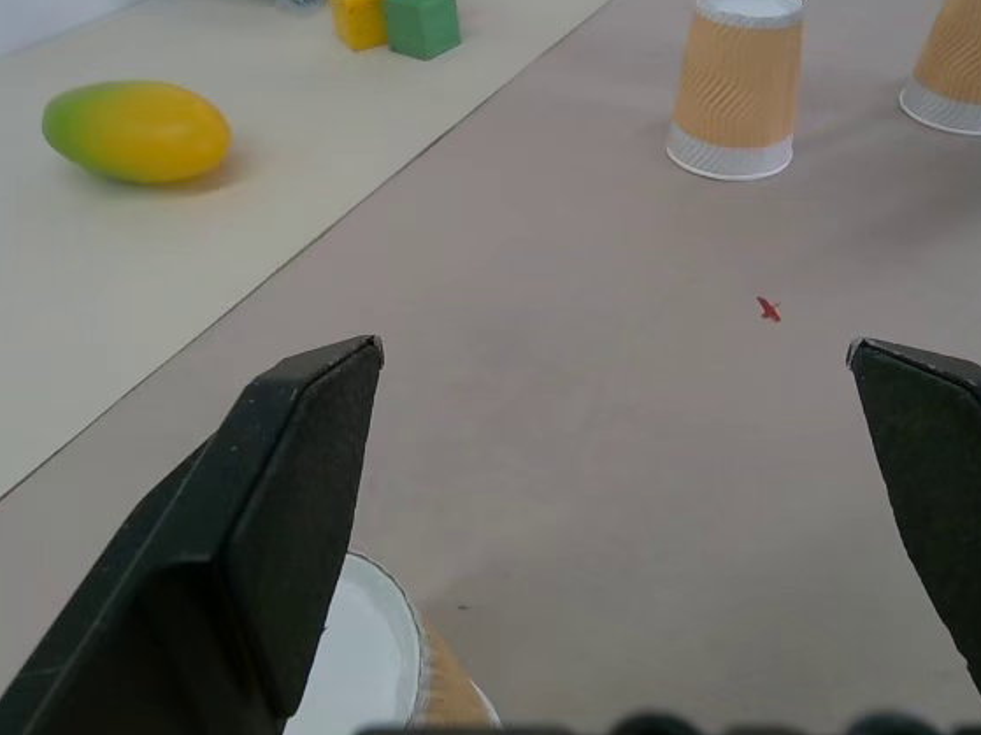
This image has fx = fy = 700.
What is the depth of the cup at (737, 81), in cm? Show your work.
Real size ≈ 5.9 cm
Edge pixels: (682, 76), (797, 88)
Apparent size = √((797 - 682)² + (88 - 76)²) = 116 px
Depth = focal length · real size / apparent size = 700 · 5.9 / 116 = 35.6 cm
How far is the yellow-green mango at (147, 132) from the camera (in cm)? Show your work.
Real size ≈ 9.8 cm
Edge pixels: (42, 132), (230, 132)
Apparent size = 230 - 42 = 188 px
Depth = focal length · real size / apparent size = 700 · 9.8 / 188 = 36.5 cm
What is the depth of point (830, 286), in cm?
30.8
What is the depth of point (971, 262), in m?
0.316
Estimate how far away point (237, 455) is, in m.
0.066
